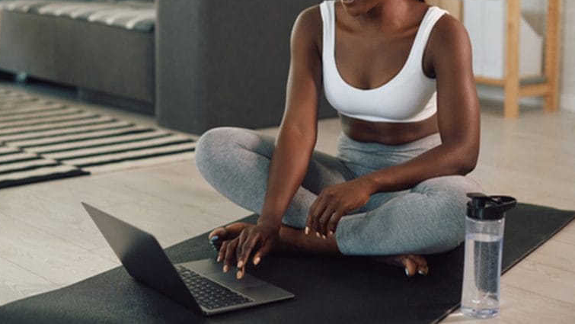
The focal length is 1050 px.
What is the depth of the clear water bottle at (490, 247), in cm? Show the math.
Opposite edges: (493, 195), (477, 317)
Actual size ≈ 21.4 cm
Size in the image = √((493 − 477)² + (317 − 195)²) = 123 px
Depth = focal length × actual size / size in the image = 1050 × 21.4 / 123 = 182.7 cm
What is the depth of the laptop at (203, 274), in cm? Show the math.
Opposite edges: (80, 203), (294, 296)
Actual size ≈ 41.7 cm
Size in the image = √((294 − 80)² + (296 − 203)²) = 233 px
Depth = focal length × actual size / size in the image = 1050 × 41.7 / 233 = 187.9 cm
